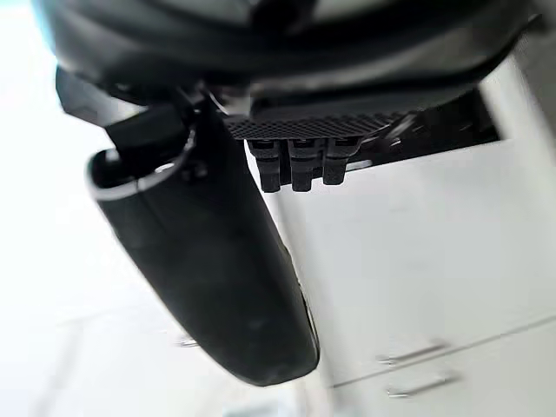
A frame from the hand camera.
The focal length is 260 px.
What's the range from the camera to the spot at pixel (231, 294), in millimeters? I'd estimate 64mm.
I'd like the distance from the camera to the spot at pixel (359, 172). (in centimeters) 61.3cm, roughly.
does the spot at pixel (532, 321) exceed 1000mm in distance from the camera no
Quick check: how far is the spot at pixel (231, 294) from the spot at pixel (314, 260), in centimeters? About 48.2cm.
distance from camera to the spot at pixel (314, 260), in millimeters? Looks like 534mm.
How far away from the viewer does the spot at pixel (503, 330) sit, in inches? I'd say 21.5in.
